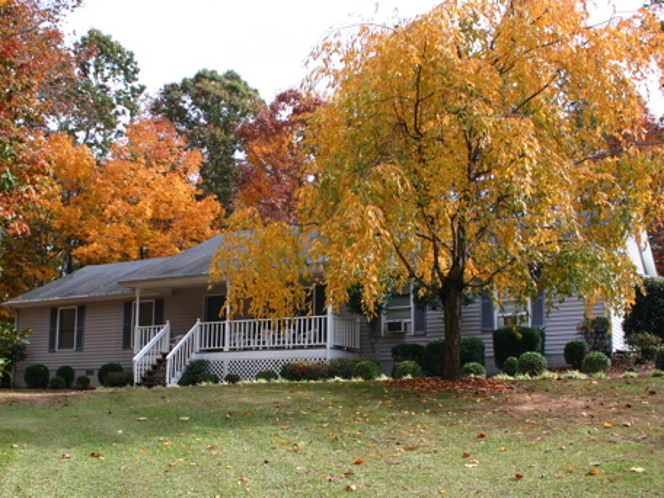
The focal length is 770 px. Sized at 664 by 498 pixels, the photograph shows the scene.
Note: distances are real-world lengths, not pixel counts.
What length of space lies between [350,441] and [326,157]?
489cm

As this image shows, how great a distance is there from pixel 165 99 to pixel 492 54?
1428 inches

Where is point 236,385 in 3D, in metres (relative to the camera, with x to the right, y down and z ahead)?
(-2.06, 2.93, 16.44)

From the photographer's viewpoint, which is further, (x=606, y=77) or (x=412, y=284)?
(x=412, y=284)

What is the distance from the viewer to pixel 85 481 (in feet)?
25.7

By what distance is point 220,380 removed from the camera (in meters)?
20.7

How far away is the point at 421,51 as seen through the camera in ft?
37.7

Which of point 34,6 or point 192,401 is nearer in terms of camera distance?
point 192,401

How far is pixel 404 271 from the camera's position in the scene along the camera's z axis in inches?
533

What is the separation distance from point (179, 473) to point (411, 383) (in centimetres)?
683

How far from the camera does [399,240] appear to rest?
11717mm

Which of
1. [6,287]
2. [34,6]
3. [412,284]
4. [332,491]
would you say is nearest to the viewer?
[332,491]

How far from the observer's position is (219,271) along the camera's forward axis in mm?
13601

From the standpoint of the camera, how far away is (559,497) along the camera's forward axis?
7.06 metres

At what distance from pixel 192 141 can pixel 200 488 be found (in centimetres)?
3736

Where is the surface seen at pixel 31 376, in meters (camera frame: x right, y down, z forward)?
(-10.07, 4.27, 25.38)

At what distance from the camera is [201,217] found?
30776mm

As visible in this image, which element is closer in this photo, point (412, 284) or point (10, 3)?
point (10, 3)

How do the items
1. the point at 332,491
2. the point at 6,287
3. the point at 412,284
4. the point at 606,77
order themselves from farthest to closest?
1. the point at 6,287
2. the point at 412,284
3. the point at 606,77
4. the point at 332,491

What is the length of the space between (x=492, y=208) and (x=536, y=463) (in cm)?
475

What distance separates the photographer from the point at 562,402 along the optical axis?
1165cm

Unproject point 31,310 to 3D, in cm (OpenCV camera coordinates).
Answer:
(-1085, 223, 2734)

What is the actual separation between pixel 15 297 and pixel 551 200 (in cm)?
2412
